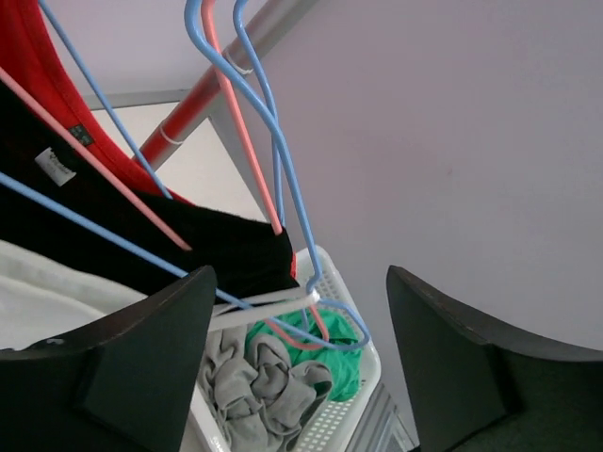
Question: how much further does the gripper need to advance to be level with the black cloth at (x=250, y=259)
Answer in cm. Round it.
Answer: Approx. 4 centimetres.

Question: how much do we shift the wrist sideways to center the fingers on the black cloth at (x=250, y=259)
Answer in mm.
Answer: 28 millimetres to the left or so.

